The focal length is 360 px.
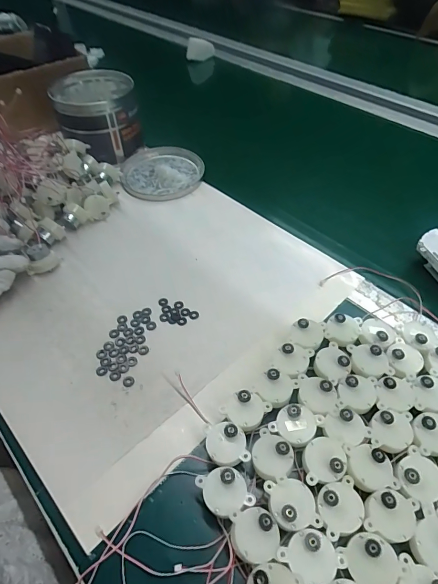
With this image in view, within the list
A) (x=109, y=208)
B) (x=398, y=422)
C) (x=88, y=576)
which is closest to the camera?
(x=88, y=576)

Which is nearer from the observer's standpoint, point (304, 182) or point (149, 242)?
point (149, 242)

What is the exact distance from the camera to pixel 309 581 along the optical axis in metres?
0.231

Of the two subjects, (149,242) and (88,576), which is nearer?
(88,576)

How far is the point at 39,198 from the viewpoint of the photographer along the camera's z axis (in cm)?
46.2

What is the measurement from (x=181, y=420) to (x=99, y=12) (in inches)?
51.70

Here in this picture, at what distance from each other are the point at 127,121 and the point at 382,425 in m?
0.516

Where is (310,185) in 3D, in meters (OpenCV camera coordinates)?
(0.284, -0.330, 1.112)

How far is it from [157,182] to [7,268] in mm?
253

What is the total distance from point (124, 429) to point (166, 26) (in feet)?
3.878

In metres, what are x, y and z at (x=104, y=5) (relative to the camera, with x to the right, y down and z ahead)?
(-0.353, -0.884, 1.111)

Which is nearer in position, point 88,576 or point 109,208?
point 88,576

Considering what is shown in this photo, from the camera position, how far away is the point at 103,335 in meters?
0.377

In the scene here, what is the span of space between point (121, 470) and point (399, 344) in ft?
0.897

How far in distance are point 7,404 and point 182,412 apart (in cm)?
16.2

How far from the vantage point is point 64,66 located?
1.903 ft

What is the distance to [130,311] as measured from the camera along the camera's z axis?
0.396m

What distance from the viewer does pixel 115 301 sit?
15.90 inches

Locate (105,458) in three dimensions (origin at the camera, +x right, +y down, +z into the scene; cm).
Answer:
(-9.5, 14.0, 30.3)

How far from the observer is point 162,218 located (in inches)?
19.84

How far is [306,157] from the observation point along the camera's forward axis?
108.9 cm

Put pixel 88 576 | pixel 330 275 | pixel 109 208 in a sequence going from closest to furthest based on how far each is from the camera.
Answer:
1. pixel 88 576
2. pixel 330 275
3. pixel 109 208

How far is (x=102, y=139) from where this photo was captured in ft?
1.771
